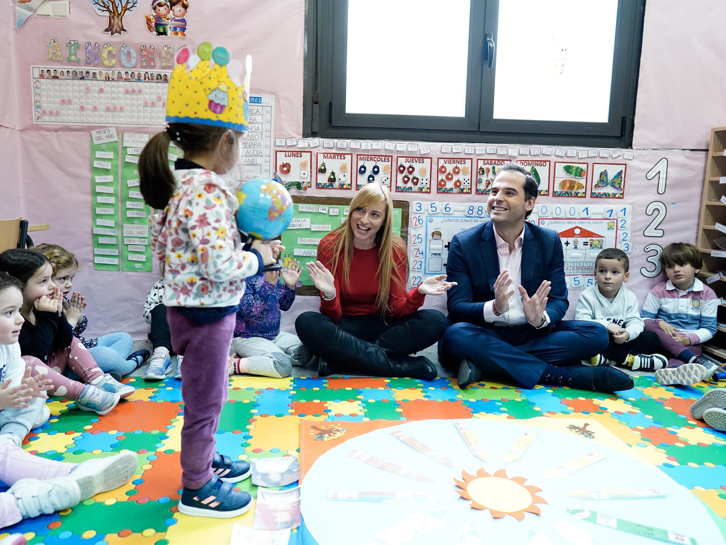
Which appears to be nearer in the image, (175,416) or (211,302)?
(211,302)

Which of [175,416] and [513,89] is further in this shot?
[513,89]

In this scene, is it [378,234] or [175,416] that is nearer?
[175,416]

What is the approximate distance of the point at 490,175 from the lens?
3.28m

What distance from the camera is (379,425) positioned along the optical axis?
2039 millimetres

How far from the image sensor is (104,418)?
6.87ft

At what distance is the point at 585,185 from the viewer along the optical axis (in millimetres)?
3345

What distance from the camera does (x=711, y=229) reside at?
3378mm

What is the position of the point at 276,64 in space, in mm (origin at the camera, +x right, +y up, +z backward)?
(-501, 1213, -3123)

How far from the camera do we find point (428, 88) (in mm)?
3326

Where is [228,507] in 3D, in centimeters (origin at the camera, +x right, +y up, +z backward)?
(-37, -65, -148)

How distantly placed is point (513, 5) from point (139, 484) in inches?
127

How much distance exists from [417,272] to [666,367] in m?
1.48

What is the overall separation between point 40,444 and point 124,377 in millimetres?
745

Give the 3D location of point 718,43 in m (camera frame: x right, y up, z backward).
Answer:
(2.18, 1.40, -3.30)

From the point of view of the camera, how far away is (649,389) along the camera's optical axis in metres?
2.66

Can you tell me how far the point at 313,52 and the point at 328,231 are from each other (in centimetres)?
106

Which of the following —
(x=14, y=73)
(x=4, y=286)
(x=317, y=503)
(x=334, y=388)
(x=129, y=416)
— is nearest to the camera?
(x=317, y=503)

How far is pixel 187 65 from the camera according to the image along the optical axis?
140 centimetres

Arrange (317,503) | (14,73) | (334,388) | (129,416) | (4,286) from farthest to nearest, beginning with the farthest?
1. (14,73)
2. (334,388)
3. (129,416)
4. (4,286)
5. (317,503)

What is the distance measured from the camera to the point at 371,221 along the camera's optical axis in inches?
108

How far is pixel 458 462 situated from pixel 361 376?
1.19 metres

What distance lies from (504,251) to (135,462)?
6.76 feet
